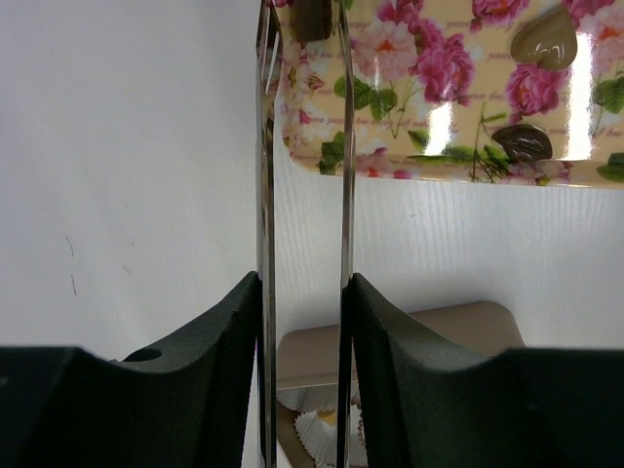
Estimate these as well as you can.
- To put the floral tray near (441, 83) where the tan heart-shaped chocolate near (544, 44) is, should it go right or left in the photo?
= right
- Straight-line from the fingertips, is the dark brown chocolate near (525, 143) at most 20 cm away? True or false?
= True.
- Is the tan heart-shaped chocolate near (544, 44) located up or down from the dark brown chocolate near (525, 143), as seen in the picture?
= up
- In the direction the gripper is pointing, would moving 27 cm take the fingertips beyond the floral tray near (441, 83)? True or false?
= True.
